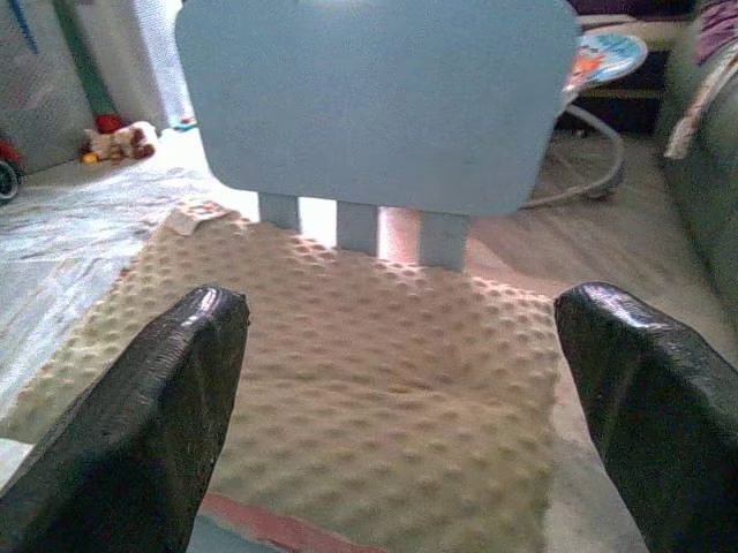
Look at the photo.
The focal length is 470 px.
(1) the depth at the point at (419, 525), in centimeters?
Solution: 29 cm
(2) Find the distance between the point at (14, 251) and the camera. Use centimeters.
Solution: 124 cm
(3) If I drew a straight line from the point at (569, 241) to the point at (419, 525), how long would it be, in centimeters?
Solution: 101 cm
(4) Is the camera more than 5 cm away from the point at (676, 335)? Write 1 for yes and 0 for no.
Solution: 1
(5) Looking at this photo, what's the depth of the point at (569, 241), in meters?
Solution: 1.15 m
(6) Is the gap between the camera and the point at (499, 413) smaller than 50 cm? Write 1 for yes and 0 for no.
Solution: 1
